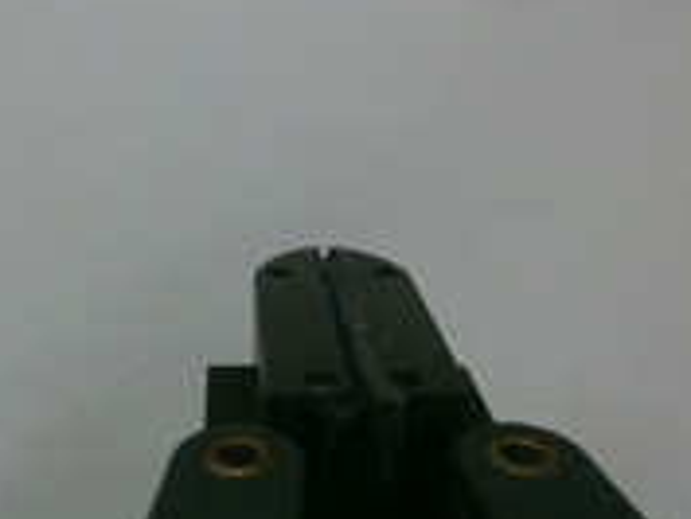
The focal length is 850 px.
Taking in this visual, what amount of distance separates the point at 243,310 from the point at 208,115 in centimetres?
5.8

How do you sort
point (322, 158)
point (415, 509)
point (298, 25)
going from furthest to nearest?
point (298, 25) > point (322, 158) > point (415, 509)

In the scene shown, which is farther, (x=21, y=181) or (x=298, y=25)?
(x=298, y=25)

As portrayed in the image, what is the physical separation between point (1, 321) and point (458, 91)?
0.12 metres

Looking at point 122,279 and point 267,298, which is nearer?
point 267,298

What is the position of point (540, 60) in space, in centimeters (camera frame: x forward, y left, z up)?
(21.5, -4.7, 4.9)

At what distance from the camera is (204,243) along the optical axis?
18.9 cm

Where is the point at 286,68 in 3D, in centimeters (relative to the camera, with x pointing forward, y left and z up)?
(21.8, 1.6, 4.9)

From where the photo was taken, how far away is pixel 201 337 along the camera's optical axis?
0.576 ft

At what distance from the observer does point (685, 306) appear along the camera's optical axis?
0.17 meters

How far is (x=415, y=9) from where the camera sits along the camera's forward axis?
0.23 m

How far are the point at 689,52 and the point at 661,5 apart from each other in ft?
0.06

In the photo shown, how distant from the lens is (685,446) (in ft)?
0.52

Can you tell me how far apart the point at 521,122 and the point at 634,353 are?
0.205 ft

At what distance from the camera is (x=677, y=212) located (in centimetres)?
18.7

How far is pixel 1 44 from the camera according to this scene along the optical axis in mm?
230

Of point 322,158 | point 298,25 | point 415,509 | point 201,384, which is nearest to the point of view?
point 415,509

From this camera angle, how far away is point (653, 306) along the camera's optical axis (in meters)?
0.17

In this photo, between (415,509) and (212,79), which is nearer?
(415,509)

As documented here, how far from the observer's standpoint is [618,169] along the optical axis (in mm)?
195

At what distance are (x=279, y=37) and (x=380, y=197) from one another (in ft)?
0.20

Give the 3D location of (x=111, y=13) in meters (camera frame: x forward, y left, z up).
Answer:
(0.234, 0.066, 0.069)

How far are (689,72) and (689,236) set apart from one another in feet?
0.16
